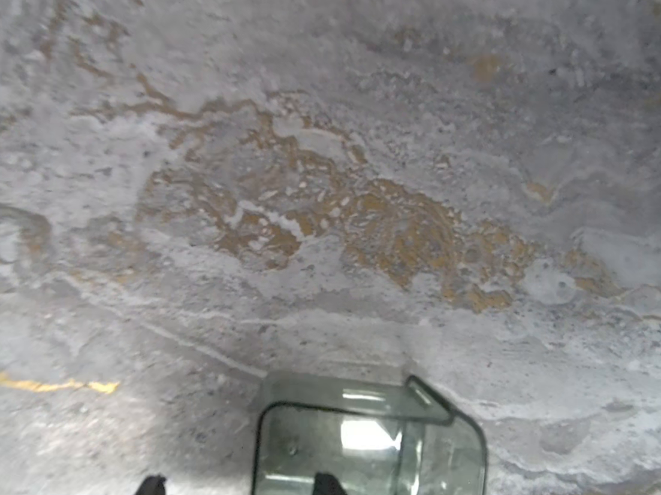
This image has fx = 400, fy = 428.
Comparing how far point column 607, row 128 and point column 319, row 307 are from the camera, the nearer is point column 319, row 307.
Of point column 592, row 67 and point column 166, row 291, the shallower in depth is point column 166, row 291.
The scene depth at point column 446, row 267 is 13.8 cm.
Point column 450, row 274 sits 13.9 cm from the camera.
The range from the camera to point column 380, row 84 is 13.2 cm.
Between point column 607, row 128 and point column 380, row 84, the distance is 7.3 cm.
